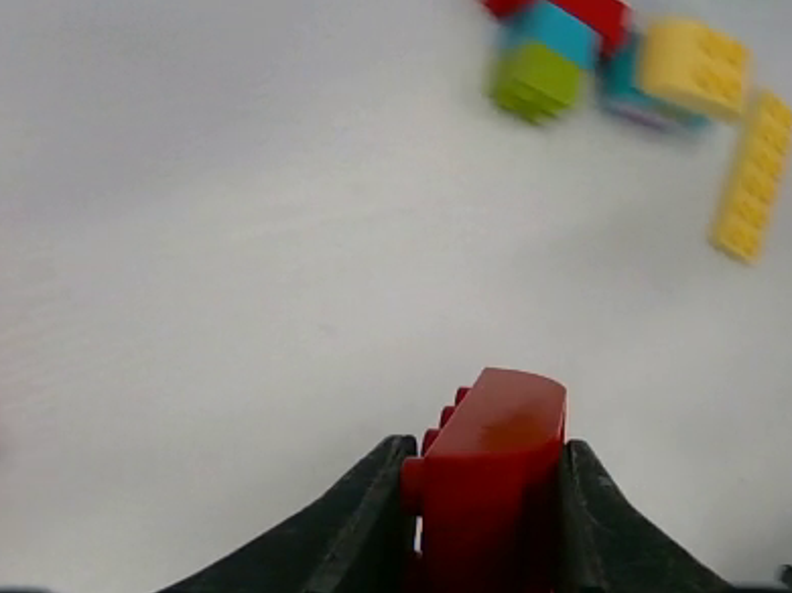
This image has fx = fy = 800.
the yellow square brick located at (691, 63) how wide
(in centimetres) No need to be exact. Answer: roughly 5 cm
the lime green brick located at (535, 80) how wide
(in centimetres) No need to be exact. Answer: roughly 4 cm
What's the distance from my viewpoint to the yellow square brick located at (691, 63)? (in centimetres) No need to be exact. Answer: 35 cm or so.
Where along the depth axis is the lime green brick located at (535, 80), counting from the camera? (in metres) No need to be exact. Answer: I'd estimate 0.34 m.
